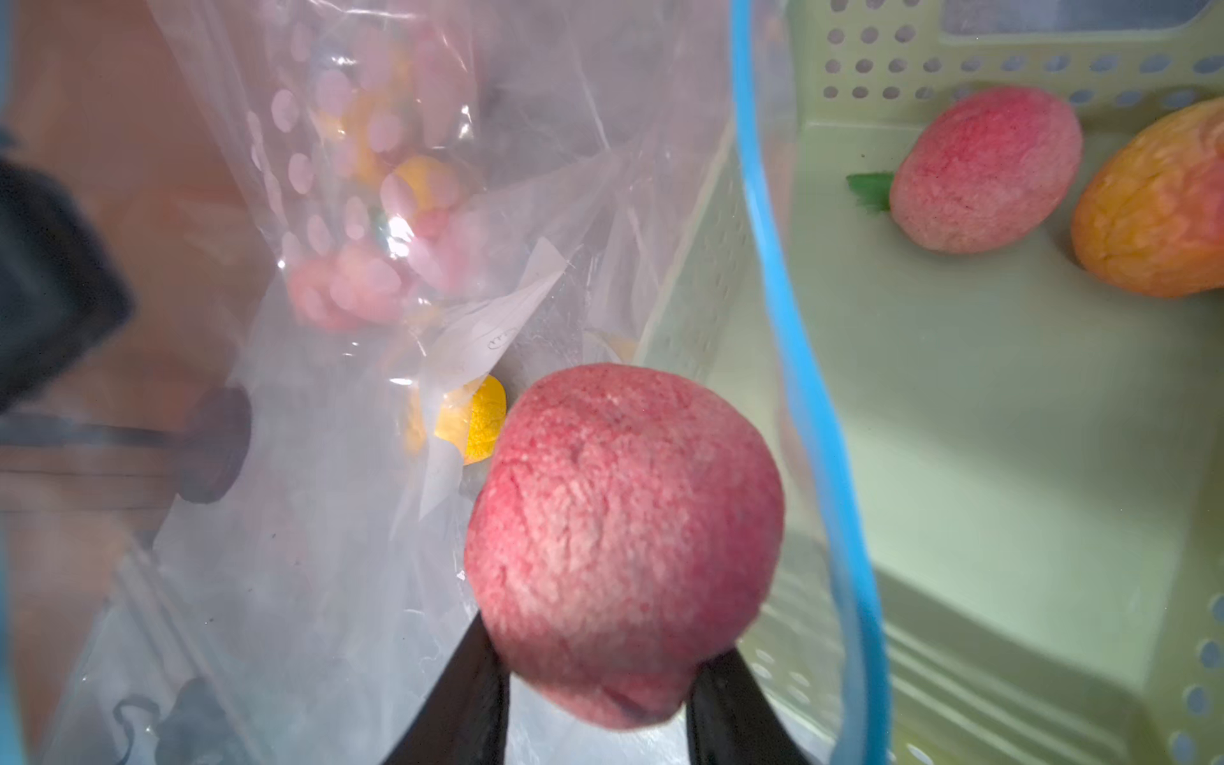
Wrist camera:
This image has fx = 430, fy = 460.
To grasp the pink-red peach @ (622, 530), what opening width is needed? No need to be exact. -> 5 cm
